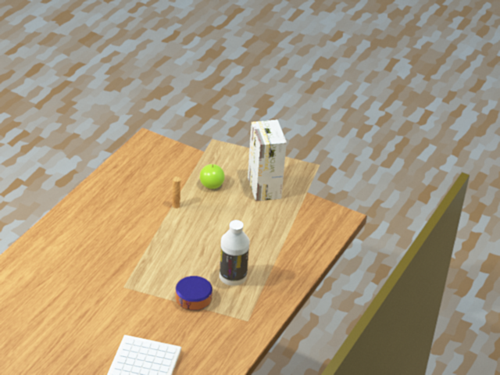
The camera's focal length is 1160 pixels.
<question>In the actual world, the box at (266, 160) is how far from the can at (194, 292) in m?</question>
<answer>0.4 m.</answer>
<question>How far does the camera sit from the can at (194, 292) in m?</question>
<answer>2.6 m.</answer>
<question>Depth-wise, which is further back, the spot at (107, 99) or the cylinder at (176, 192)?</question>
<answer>The spot at (107, 99).</answer>
